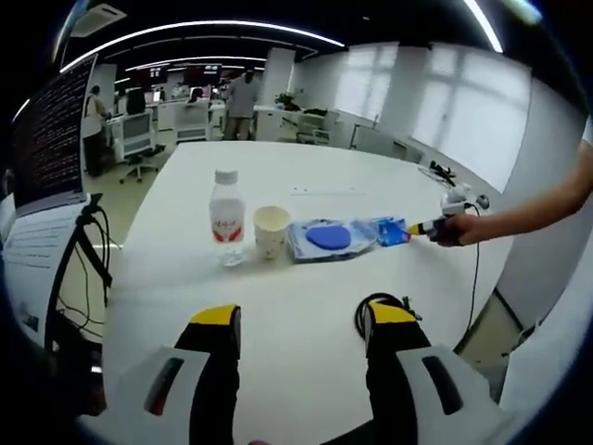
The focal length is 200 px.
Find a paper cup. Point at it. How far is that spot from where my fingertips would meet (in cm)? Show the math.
Where the fingertips would meet: pixel (299, 297), depth ~ 12.4 cm
Paper cup: pixel (271, 220), depth ~ 34.6 cm
Ahead = object depth - fingertip depth = 34.6 - 12.4 = 22.2 cm
Right of the fingertips ~ -5.4 cm
Down from the fingertips ~ -5.3 cm
Distance = sqrt(ahead**2 + right**2 + down**2) = sqrt(22.2**2 + (-5.4)**2 + (-5.3)**2) = 23.5 cm
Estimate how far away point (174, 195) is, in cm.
48.2
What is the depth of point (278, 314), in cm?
28.4
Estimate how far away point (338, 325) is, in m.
0.283
